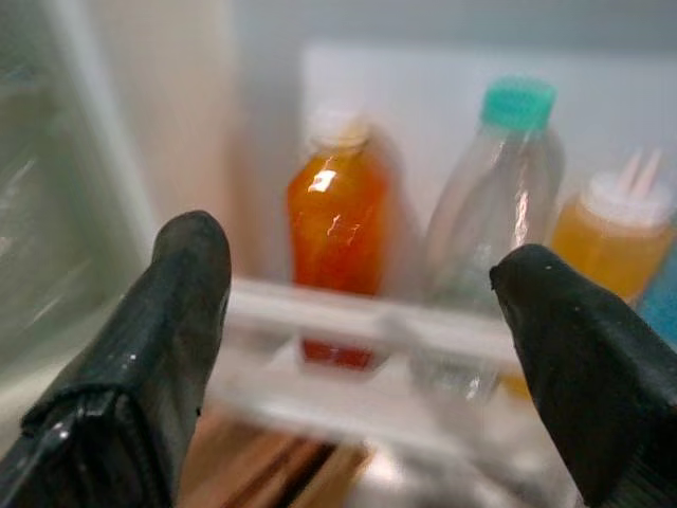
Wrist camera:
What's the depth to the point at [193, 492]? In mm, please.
around 367 mm
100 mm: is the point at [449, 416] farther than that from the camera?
yes
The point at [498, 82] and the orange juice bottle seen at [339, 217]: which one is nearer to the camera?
the point at [498, 82]
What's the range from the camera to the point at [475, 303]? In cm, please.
around 23.4 cm
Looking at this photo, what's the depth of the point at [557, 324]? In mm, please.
around 75 mm
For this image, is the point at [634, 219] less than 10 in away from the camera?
yes
